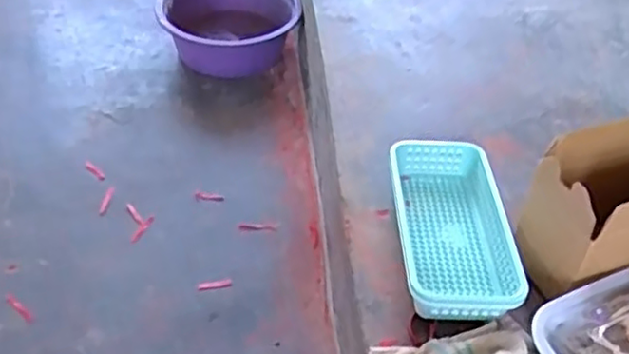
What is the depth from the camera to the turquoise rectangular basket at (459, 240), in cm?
82.6
